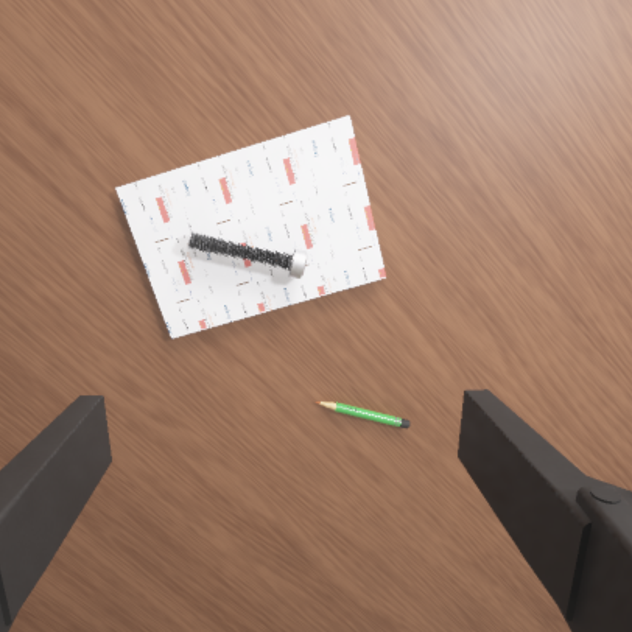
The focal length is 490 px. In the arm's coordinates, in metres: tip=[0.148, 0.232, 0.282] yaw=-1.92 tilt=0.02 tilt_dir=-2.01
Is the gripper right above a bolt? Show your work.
Bolt: at (251, 252)
Going straight down, the gripper lands at: (274, 264)
Offset right in the image ~ -0.020 m
Offset up in the image ~ 0.013 m
Image right, in the arm's axes = (cos(yaw), sin(yaw)) = (cos(-1.92), sin(-1.92)) = (-0.342, -0.940)
Image up, in the arm's axes = (-sin(yaw), cos(yaw)) = (0.940, -0.342)
Move = offset right * image right + offset up * image up = -0.020 * (-0.342, -0.940) + 0.013 * (0.940, -0.342) = (0.019, 0.014) m
New position = tip + move = (0.148, 0.232) + (0.019, 0.014) = (0.167, 0.246) m
Distance to move = sqrt(0.019**2 + 0.014**2) = 0.024 m
Lined up (within 0.02 m)? 0.024 >= 0.02, so no
